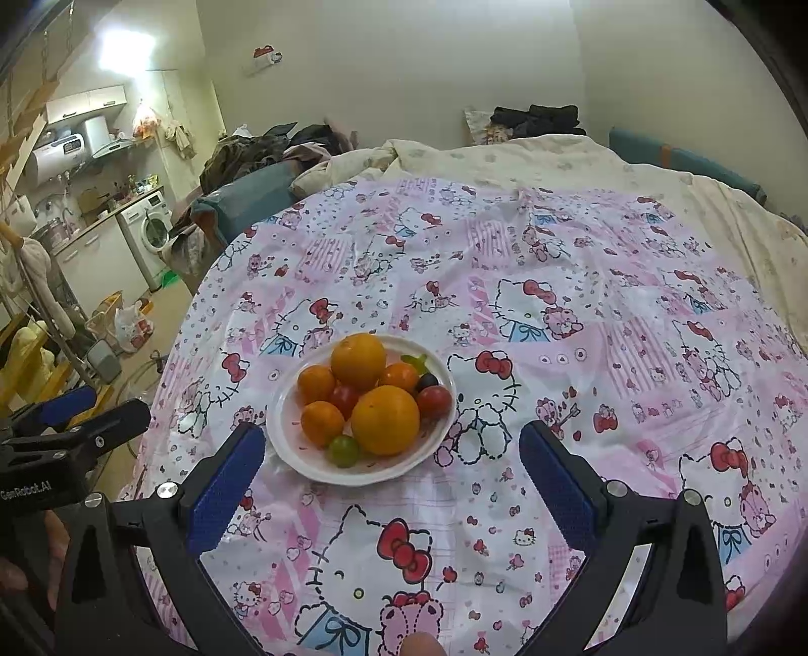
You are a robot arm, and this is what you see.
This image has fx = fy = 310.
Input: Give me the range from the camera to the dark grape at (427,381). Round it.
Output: 12 inches or so.
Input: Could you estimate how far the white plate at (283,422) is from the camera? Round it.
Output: Estimated at 12 inches.
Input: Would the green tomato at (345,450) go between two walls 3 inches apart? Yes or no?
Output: Yes
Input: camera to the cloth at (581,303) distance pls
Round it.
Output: The depth is 14 inches.
